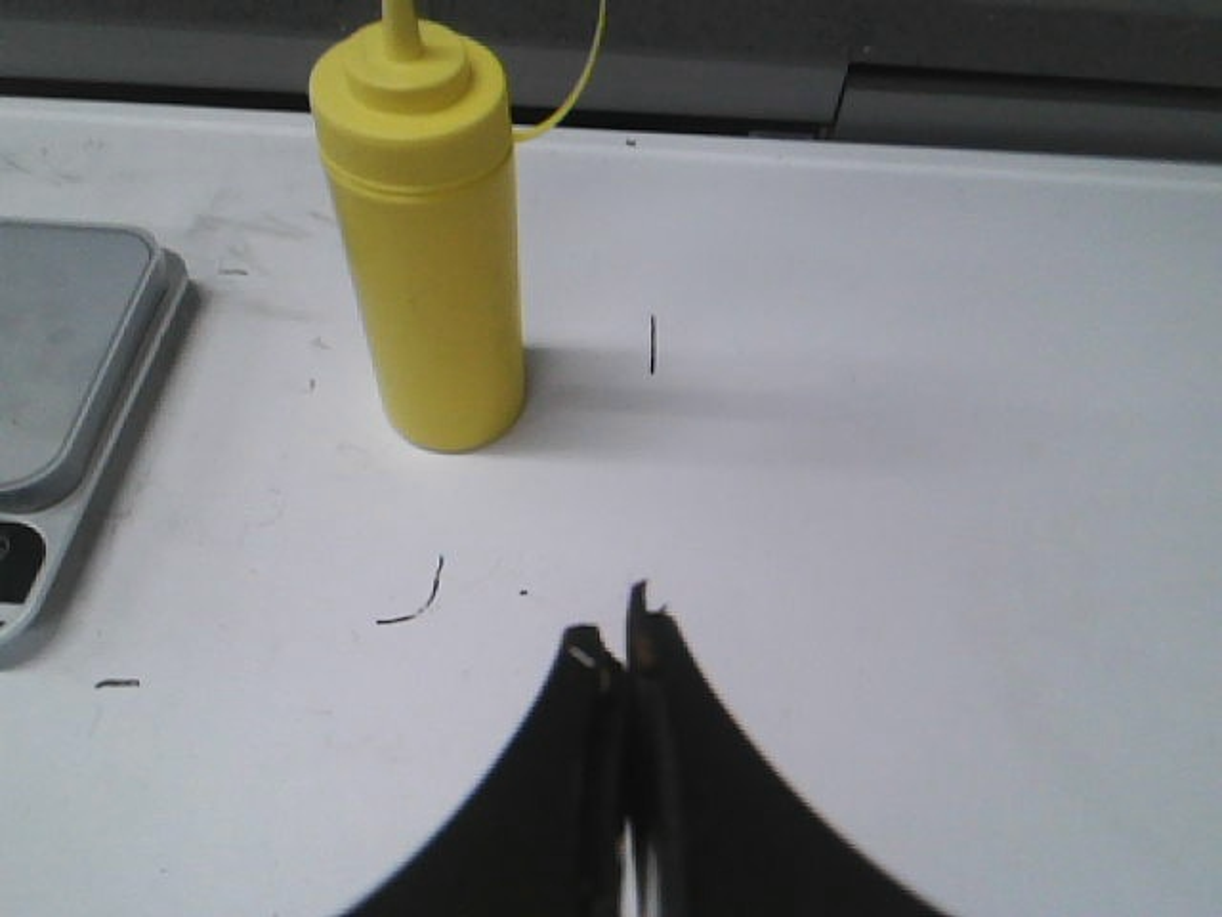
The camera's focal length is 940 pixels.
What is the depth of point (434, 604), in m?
0.364
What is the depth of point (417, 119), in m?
0.280
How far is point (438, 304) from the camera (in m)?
0.330
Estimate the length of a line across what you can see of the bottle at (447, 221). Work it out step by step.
Real span ~ 5.7 cm
Endpoints: (345, 239), (514, 210)
Apparent span = sqrt((514 - 345)**2 + (239 - 210)**2) = 171 px
